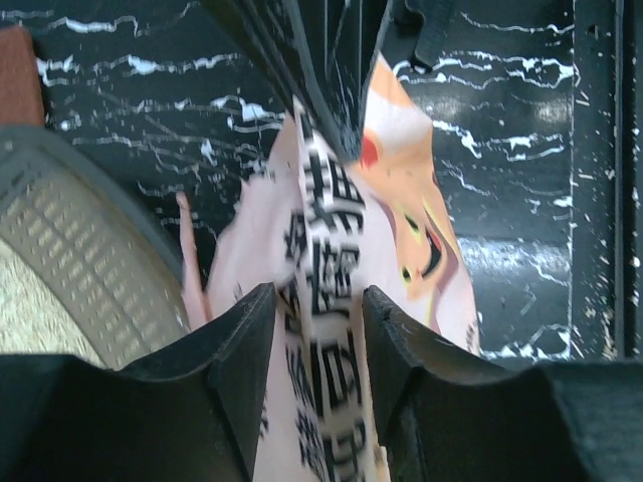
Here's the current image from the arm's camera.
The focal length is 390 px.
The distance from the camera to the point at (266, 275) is 15.7 cm.
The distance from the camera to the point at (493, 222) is 29.7 cm.
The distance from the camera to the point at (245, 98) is 32.6 cm.
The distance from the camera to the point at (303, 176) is 13.4 cm.
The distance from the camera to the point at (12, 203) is 24.3 cm.
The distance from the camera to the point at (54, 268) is 23.9 cm.
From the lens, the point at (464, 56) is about 31.5 cm away.
